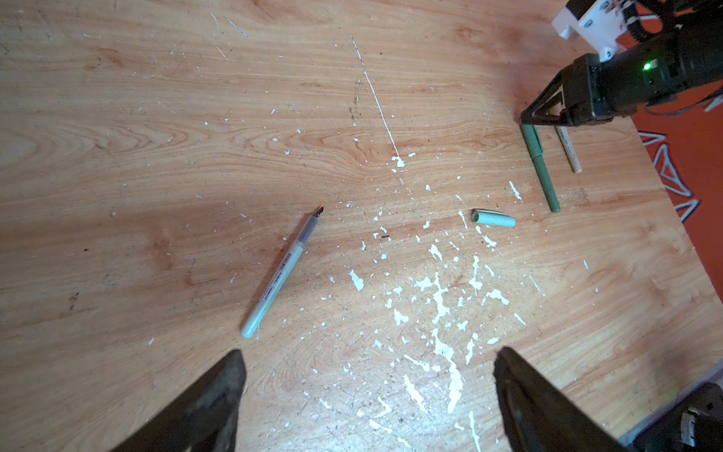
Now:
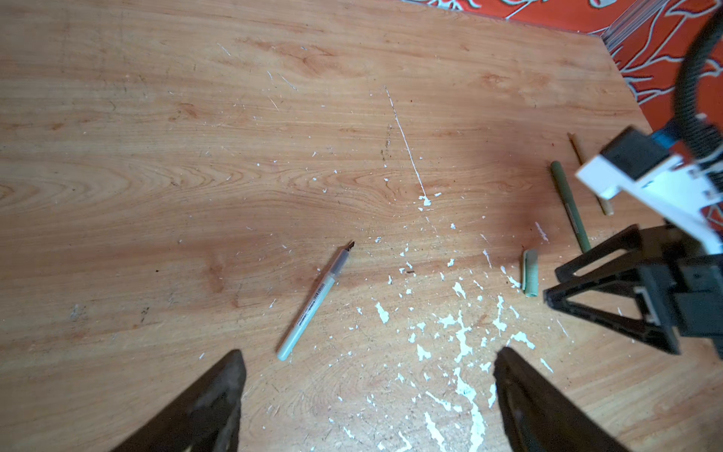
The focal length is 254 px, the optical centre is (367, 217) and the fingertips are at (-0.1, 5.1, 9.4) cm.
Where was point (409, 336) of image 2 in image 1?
[386, 302]
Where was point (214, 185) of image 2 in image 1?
[151, 147]
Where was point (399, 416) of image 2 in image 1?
[378, 382]
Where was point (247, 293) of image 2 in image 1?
[202, 269]
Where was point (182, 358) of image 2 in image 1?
[127, 346]
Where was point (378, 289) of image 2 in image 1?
[351, 256]
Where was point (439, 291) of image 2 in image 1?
[415, 254]
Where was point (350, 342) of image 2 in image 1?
[323, 312]
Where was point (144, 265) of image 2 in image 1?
[68, 244]
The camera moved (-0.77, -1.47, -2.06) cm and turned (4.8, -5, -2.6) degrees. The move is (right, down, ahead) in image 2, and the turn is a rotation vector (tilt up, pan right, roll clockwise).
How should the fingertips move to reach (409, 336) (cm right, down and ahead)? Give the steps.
Same point in image 1: (386, 302)
Lens distortion: small
With the camera's turn undone = (386, 302) rotated by (-4.8, 5, 2.6) degrees = (405, 329)
Parallax in y = 329 - 336 = -7 px, too small to triangulate
Depth ≈ 26.5 cm
Right of the camera ≈ 4.4 cm
Down from the camera ≈ 11.7 cm
From the fingertips = (right, down, depth) - fingertips = (4.4, 11.7, 26.5) - (-0.1, 5.1, 9.4) = (4.5, 6.6, 17.1) cm
Between the fingers? no
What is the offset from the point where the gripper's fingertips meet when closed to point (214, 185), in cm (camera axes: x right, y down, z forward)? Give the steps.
Same point in image 1: (151, 147)
Lens distortion: small
With the camera's turn undone = (151, 147) rotated by (-4.8, 5, 2.6) degrees = (193, 165)
Parallax in x = 193 - 214 = -21 px
Pixels from centre = 193 - 367 = -174 px
Depth = (focal length * move right - pixels from centre * move ahead) / parallax = (254 * (-0.77) - (-174) * (-2.06)) / (-21) = (-195.58 - 358.44) / (-21) = -554.02 / (-21) = 26.4 cm
Right of the camera ≈ -16.0 cm
Down from the camera ≈ -3.1 cm
From the fingertips = (right, down, depth) - fingertips = (-16.0, -3.1, 26.4) - (-0.1, 5.1, 9.4) = (-15.9, -8.2, 17.0) cm
Between the fingers? no
